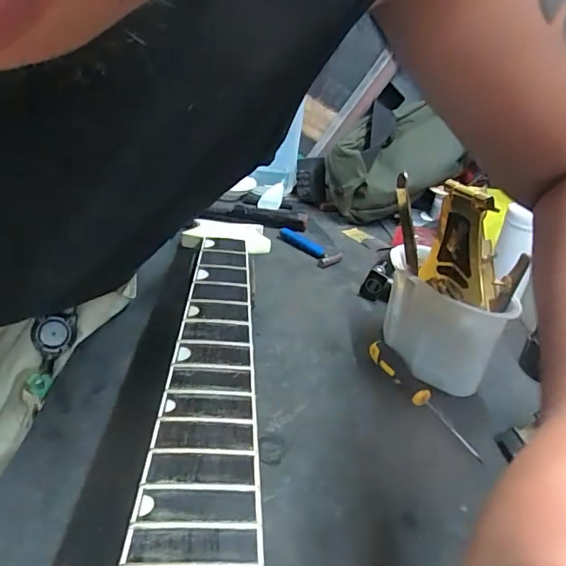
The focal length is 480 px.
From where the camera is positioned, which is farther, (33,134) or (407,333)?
(407,333)

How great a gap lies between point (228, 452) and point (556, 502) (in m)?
0.144

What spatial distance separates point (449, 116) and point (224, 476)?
24.0 centimetres

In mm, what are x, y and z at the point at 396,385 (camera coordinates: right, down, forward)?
(108, 97, 455)

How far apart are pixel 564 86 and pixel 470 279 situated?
210mm

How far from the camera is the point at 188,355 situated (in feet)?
0.974

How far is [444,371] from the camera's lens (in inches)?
17.87

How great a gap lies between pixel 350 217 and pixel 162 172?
0.425 metres

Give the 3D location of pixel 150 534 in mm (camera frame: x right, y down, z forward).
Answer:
(-52, 99, 189)

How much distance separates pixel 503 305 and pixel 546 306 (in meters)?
0.222

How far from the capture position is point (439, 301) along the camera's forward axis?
44.7 centimetres

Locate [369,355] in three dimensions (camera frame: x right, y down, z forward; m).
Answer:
(0.088, 0.074, 0.487)

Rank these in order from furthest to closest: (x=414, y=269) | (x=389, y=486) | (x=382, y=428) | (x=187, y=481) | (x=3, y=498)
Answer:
(x=414, y=269) → (x=382, y=428) → (x=389, y=486) → (x=3, y=498) → (x=187, y=481)

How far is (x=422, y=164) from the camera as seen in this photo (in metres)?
0.781

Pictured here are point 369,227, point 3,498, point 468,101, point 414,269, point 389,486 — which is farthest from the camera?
point 369,227

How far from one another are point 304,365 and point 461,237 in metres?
0.191

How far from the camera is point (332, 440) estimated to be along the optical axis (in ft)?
1.302

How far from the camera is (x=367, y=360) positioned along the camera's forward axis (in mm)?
485

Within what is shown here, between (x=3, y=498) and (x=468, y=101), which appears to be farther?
(x=3, y=498)

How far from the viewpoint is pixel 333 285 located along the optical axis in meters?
0.634

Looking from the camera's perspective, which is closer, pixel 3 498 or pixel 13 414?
pixel 3 498

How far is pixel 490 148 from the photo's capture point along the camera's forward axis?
28.1 cm

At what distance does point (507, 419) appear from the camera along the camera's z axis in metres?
0.424
